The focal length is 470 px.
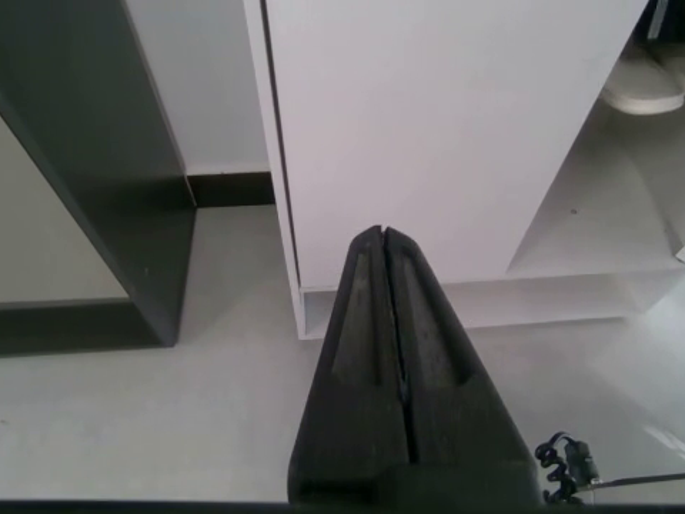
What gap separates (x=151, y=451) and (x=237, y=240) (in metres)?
0.286

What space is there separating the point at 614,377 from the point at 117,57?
2.136 ft

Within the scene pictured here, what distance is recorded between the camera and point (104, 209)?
40.7cm

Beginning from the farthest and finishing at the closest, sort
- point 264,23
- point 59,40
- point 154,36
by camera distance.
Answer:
1. point 154,36
2. point 59,40
3. point 264,23

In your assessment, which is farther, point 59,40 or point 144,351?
point 144,351

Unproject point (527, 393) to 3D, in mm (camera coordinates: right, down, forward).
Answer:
(219, 161, 546)

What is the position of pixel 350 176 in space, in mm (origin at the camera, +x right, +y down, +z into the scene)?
(6, -62, 358)

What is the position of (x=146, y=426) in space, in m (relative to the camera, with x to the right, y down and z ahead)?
(-0.219, 0.189, 0.515)

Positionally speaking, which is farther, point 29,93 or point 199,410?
point 199,410

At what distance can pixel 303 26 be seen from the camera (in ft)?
0.860

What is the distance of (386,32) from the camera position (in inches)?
10.57

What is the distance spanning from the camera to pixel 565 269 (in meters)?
0.494

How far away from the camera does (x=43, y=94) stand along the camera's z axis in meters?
0.326

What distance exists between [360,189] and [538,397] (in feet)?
1.160

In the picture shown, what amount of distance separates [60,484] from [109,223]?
29.0 cm

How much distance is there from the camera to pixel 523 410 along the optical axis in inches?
21.08

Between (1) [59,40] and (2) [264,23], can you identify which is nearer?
(2) [264,23]

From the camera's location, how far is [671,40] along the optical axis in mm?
387

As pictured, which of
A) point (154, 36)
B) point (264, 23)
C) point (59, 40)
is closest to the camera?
point (264, 23)

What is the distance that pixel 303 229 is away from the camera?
0.405 metres

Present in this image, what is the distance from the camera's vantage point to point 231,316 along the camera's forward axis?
1.933ft

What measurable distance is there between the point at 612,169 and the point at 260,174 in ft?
1.498

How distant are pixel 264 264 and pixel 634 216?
458mm
